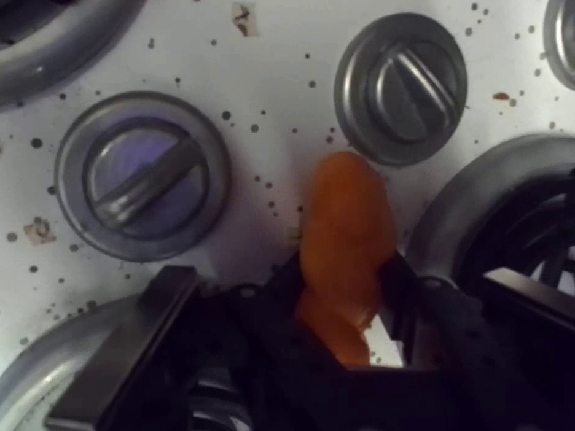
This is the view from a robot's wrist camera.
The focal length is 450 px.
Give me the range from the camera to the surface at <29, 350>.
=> 14.3 centimetres
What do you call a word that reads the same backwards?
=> A palindrome
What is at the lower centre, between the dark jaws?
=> It is a smooth, rounded orange object.
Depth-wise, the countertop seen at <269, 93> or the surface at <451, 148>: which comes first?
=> the countertop seen at <269, 93>
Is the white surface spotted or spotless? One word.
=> Spotted
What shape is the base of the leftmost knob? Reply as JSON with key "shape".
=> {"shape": "round"}
